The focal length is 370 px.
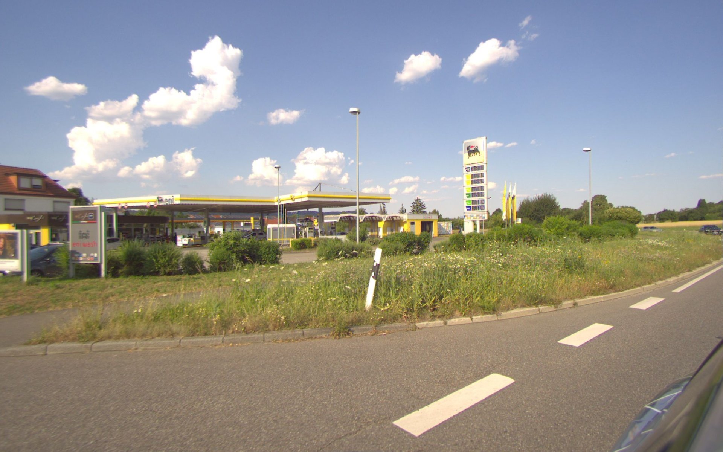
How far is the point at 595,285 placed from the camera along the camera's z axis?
783 centimetres

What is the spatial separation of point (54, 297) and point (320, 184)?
40.1 meters

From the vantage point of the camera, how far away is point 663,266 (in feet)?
33.4

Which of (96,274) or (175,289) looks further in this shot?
(96,274)

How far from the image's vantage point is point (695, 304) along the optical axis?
6.85 m

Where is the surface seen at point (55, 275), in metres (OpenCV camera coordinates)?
(-8.99, 1.56, 11.15)

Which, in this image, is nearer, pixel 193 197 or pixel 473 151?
pixel 473 151

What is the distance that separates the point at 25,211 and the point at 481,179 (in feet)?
170

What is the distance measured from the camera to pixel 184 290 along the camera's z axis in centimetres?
828

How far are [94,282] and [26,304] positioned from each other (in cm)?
255

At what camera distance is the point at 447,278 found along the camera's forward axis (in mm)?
6952

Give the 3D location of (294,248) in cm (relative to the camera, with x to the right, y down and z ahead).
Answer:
(-617, 255, 3693)

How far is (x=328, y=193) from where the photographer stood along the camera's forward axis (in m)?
40.5

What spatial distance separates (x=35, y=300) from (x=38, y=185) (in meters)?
51.7

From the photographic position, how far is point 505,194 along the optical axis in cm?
6144

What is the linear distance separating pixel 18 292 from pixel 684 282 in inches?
619

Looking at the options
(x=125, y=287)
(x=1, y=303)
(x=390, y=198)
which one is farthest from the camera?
(x=390, y=198)

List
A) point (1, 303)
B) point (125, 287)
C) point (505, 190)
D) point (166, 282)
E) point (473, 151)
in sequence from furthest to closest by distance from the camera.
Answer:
point (505, 190) → point (473, 151) → point (166, 282) → point (125, 287) → point (1, 303)

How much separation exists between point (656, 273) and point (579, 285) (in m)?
3.43

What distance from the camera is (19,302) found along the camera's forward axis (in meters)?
7.01

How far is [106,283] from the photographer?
9.22 m

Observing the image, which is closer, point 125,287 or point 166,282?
point 125,287

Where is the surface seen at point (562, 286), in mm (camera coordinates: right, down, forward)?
(4084, 1239, 7407)
